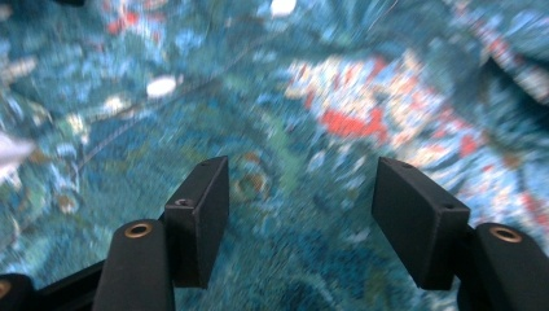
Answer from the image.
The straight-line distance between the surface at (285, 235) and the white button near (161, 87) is 3.5 in.
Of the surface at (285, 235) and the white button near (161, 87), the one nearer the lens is the surface at (285, 235).
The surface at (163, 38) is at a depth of 5.6 in.
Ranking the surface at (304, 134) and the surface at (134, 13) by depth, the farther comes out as the surface at (134, 13).
